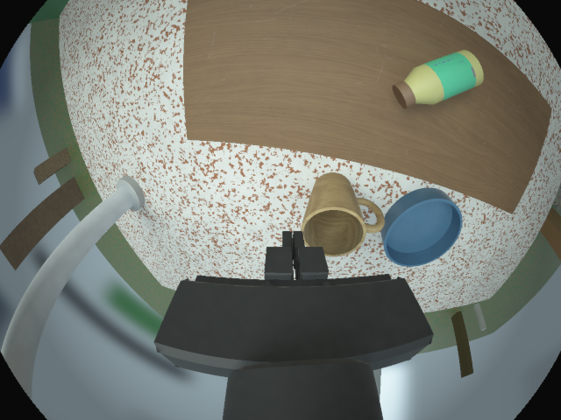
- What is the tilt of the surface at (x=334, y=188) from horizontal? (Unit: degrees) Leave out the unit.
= 86
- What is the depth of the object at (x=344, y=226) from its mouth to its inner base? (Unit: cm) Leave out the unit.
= 9.2
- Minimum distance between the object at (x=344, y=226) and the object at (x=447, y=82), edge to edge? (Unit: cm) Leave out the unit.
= 11.8
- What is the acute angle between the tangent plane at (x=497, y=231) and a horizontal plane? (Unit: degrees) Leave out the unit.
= 0
